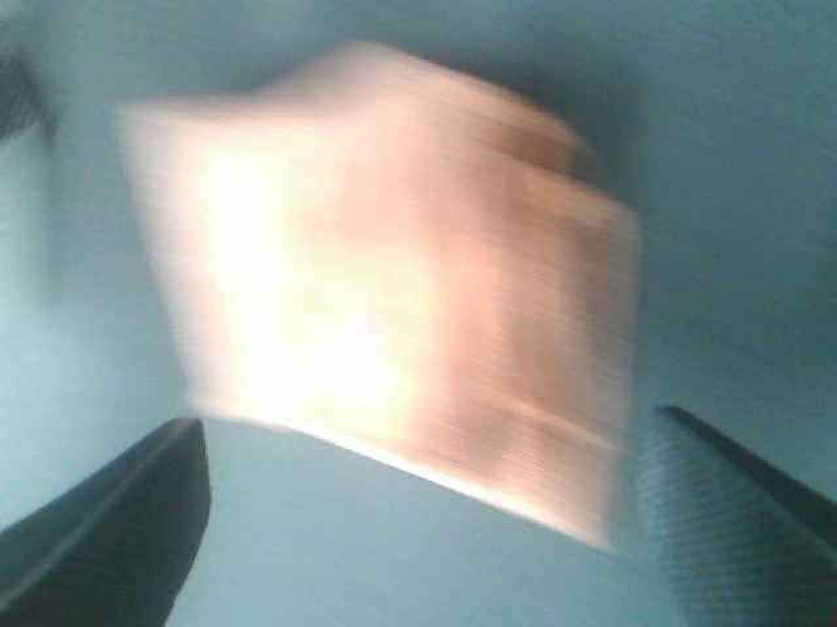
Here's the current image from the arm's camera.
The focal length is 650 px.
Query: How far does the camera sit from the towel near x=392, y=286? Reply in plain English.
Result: The depth is 0.230 m.
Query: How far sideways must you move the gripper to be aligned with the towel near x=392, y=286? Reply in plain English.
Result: Just about 0.007 m left.
